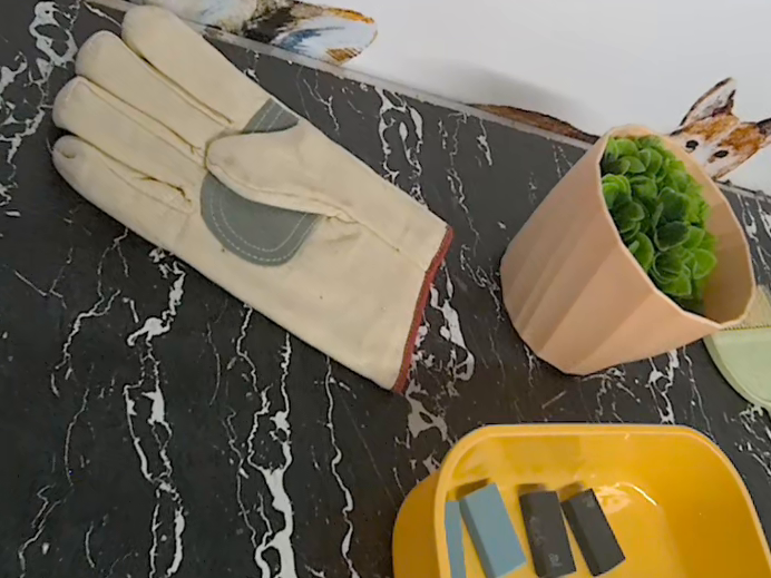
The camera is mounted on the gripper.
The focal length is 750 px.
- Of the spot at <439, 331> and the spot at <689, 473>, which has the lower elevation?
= spot at <439, 331>
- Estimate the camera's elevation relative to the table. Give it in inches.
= 14.3
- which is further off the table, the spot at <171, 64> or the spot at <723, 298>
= spot at <723, 298>
